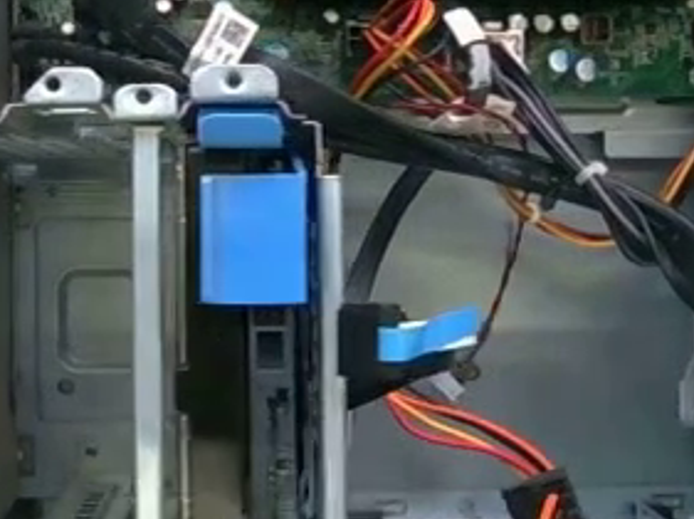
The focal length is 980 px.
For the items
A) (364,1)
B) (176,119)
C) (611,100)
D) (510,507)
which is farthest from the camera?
(611,100)

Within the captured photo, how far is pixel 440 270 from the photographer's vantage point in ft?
1.176

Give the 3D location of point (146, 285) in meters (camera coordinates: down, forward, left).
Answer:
(0.005, 0.196, 0.040)

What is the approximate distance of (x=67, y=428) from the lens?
1.125 feet

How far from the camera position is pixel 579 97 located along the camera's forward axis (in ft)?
1.138

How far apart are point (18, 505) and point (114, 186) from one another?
114mm

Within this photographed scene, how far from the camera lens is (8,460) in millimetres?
320

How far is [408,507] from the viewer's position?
1.171ft

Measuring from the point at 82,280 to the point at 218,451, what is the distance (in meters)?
0.160

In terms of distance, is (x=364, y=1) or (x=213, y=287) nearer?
(x=213, y=287)

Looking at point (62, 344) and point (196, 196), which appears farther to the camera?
point (62, 344)

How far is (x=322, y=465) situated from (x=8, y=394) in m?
0.161

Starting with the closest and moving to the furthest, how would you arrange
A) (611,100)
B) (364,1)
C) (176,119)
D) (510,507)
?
1. (176,119)
2. (510,507)
3. (364,1)
4. (611,100)

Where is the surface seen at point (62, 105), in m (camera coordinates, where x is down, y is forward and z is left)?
(-0.031, 0.192, 0.057)

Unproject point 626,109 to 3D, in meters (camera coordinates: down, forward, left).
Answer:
(-0.054, 0.355, -0.099)

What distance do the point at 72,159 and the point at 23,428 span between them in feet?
0.322

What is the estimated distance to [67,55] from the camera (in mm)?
274

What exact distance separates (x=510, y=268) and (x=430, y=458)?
74 mm

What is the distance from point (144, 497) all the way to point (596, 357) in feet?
0.701

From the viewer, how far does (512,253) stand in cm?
35.6

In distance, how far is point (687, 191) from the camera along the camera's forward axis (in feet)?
1.108

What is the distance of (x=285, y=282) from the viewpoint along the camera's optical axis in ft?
0.645

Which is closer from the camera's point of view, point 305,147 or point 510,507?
point 305,147
